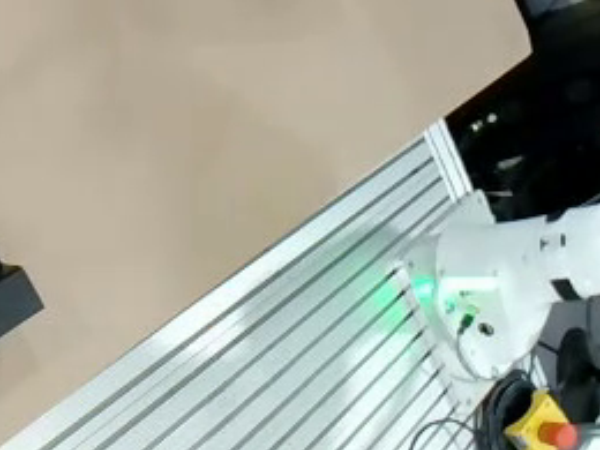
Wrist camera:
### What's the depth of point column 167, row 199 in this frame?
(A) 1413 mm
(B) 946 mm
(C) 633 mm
(C)

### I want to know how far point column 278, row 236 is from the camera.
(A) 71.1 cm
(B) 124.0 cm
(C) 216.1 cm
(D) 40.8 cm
(A)

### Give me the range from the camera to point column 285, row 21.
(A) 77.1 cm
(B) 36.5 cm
(A)

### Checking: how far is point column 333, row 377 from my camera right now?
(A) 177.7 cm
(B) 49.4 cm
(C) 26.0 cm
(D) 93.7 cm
(D)

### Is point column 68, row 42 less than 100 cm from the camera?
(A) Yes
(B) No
(A)

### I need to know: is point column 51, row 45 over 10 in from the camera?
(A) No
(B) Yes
(B)

